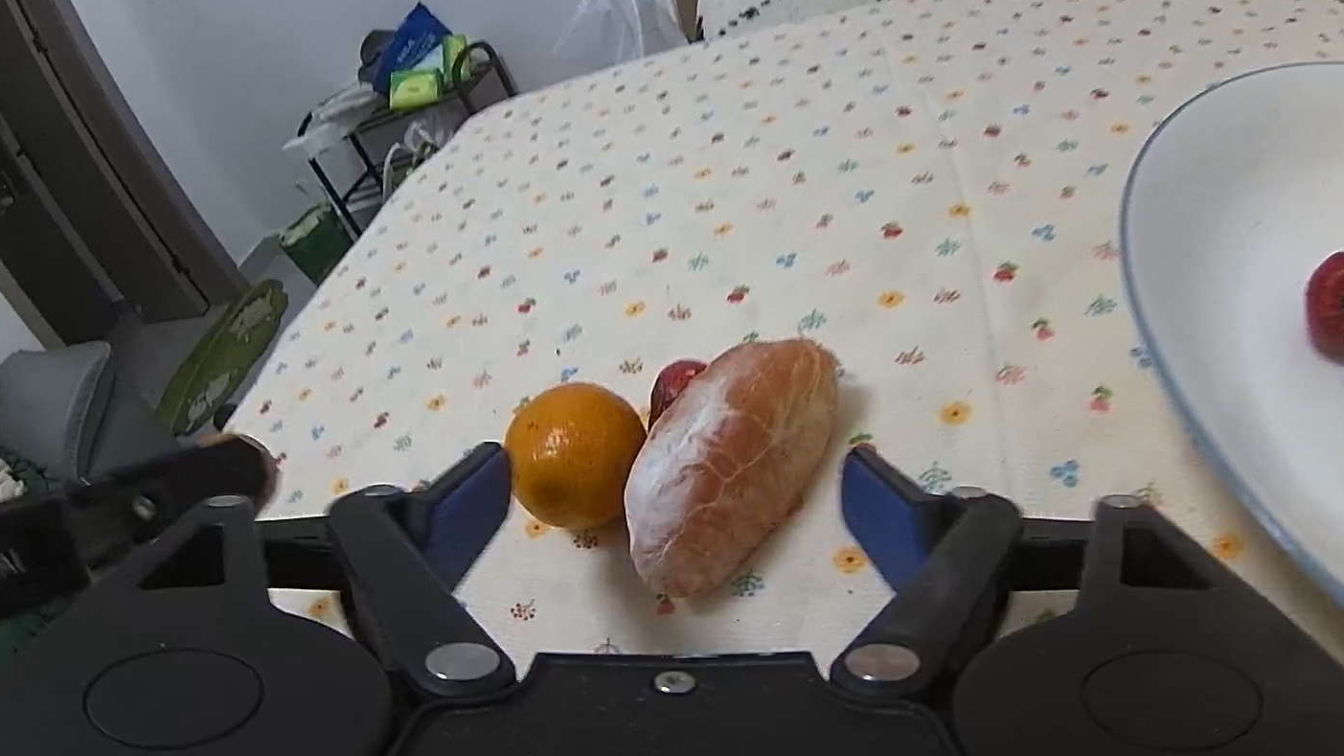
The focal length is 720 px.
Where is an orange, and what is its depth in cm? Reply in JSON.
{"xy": [576, 437], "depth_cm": 17.3}
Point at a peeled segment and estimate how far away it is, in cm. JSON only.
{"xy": [730, 458], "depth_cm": 15.5}
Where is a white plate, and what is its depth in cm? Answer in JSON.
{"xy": [1278, 169], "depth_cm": 16.3}
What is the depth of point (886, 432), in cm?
17.9
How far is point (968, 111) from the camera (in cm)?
28.2
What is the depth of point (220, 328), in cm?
228.2
